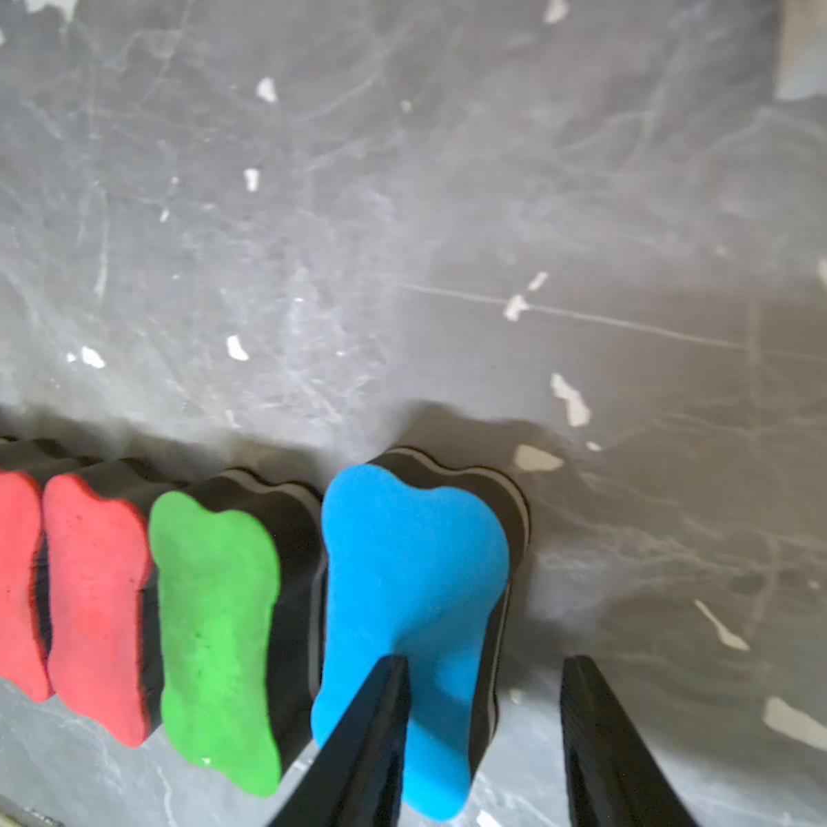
In the image from the wrist camera, what shift lines the gripper up on the blue eraser at <410, 557>? Use metres. Tell me briefly.
Roughly 0.014 m left and 0.024 m up.
How far is the blue eraser at <410, 557> from where the picture was taken? Use metres. Answer in a sentence.
That's 0.091 m.
